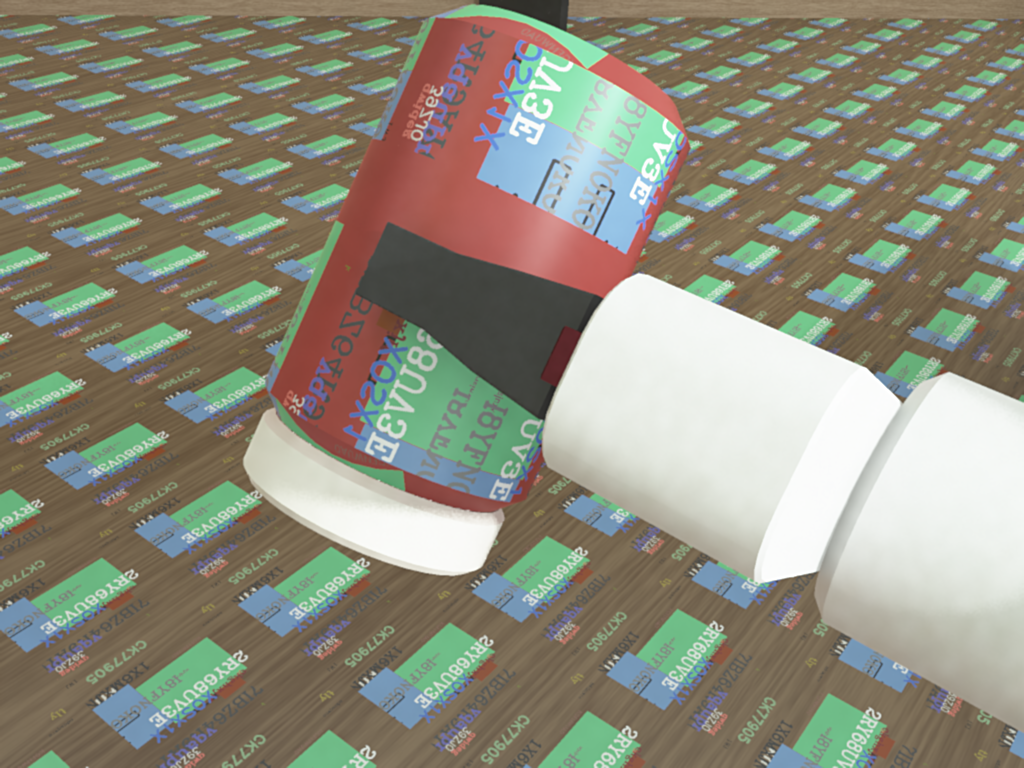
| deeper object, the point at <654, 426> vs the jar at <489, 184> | the jar at <489, 184> |
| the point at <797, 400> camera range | 133 millimeters |
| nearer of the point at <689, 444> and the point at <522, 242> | the point at <689, 444> |
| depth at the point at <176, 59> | 2640 millimeters |
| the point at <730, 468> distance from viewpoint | 135 millimeters |
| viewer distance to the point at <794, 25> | 3241 millimeters |
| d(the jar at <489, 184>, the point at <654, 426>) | 78 millimeters |
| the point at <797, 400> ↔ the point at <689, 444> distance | 15 millimeters |
